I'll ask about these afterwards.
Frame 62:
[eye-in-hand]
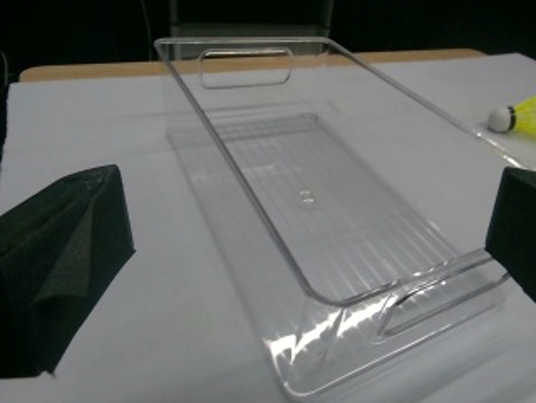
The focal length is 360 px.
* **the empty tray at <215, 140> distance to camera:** 17.8 cm
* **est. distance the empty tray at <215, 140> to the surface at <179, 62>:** 14.8 cm
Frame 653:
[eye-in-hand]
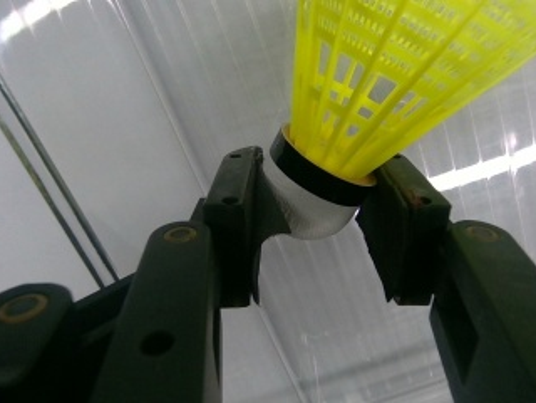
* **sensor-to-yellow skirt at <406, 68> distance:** 6.9 cm
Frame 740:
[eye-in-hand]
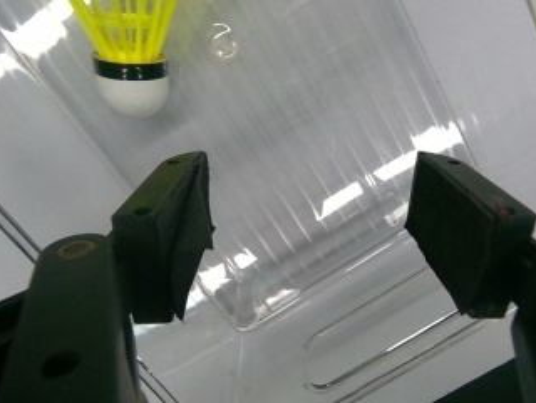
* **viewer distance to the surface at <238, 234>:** 18.8 cm
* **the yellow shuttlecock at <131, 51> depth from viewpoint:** 13.3 cm
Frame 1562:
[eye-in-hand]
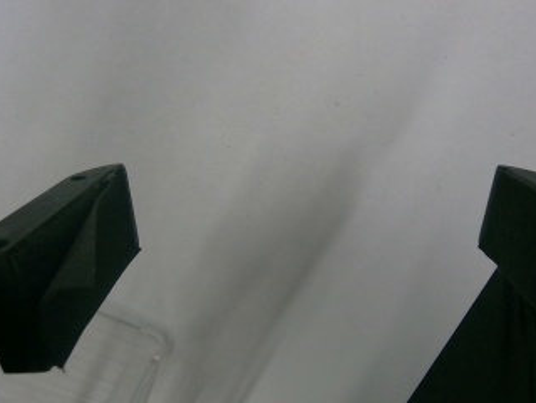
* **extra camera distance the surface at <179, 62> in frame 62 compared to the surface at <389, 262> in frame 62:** 6.4 cm
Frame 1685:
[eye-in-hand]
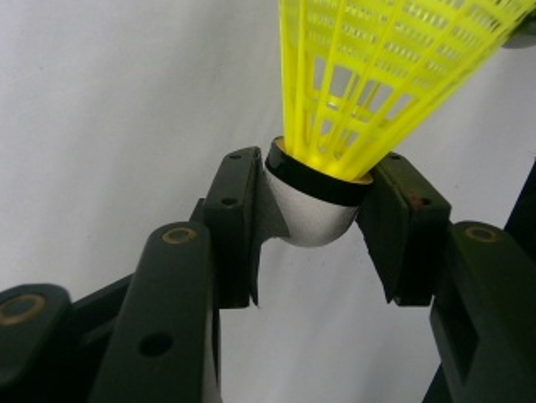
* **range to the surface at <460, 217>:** 15.2 cm
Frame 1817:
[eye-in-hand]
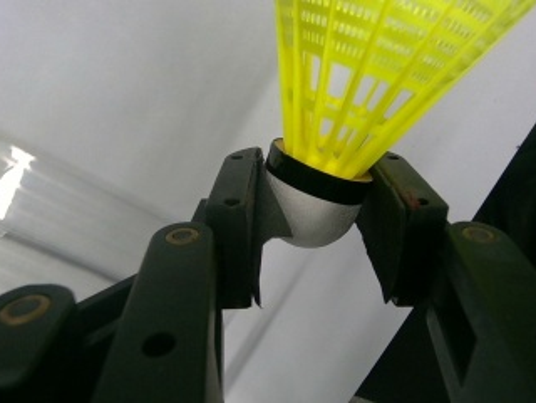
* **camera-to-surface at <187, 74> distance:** 17.7 cm
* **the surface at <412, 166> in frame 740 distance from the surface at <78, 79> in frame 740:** 16.2 cm
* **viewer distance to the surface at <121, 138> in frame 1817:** 18.2 cm
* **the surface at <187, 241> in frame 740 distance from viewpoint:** 9.4 cm
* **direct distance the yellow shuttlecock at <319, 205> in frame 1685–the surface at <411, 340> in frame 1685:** 10.9 cm
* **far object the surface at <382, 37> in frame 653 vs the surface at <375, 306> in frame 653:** the surface at <375, 306> in frame 653
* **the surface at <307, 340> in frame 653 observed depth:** 15.8 cm
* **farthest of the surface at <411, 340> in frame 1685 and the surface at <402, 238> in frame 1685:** the surface at <411, 340> in frame 1685
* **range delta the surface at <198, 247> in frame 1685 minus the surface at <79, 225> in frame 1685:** -7.7 cm
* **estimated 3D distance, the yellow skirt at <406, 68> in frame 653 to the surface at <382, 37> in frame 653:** 0.8 cm
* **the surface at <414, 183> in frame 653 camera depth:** 8.7 cm
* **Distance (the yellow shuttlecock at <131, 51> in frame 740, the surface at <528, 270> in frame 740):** 13.8 cm
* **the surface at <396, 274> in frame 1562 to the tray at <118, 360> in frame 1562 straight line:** 12.6 cm
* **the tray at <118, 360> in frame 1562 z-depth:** 16.0 cm
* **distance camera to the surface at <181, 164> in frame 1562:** 14.3 cm
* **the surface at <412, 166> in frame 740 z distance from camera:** 18.0 cm
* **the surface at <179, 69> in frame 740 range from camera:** 16.5 cm
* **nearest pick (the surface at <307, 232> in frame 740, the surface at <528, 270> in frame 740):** the surface at <528, 270> in frame 740
